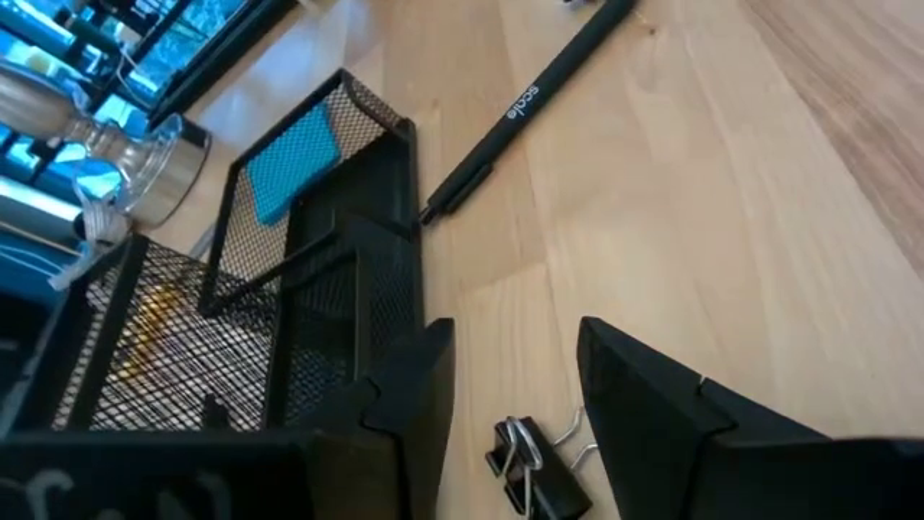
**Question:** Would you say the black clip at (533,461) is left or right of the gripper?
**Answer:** Right.

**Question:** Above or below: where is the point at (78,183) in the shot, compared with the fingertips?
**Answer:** Above.

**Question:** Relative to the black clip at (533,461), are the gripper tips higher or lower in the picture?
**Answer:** Higher.

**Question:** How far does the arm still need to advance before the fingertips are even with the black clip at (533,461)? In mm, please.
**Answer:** 19 millimetres.

